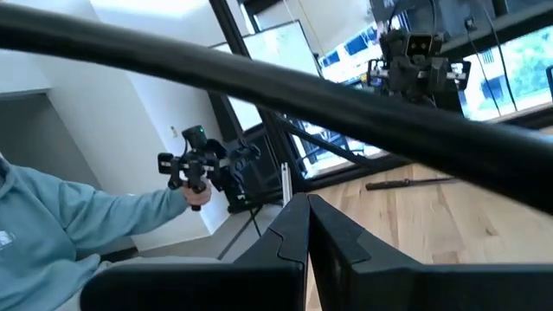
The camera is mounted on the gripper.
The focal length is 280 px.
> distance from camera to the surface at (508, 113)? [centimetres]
71.2cm
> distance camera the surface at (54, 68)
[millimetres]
2616mm
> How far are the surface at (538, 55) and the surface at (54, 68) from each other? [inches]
134.3in
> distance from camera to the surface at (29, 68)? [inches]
100.9in
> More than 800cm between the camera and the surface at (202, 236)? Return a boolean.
false
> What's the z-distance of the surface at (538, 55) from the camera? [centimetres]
89.2cm
